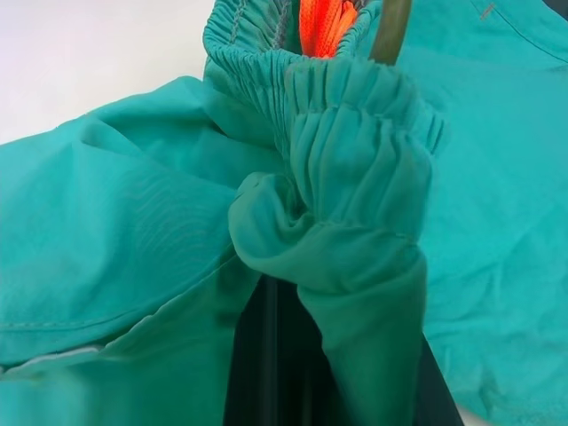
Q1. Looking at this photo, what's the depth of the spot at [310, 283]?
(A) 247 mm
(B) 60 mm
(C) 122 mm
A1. B

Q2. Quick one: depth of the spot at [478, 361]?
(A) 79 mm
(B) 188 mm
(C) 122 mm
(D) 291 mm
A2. C

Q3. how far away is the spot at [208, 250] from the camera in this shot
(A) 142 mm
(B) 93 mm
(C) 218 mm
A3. B

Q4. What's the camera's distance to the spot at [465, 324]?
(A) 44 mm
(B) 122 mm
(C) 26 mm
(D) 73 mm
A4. B

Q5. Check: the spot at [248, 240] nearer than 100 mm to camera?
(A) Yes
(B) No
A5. A

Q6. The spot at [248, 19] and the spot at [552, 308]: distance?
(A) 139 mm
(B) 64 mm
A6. A

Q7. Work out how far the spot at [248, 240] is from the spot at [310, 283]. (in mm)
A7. 15 mm

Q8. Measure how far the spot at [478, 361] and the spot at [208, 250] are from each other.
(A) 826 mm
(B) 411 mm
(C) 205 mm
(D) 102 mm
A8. D

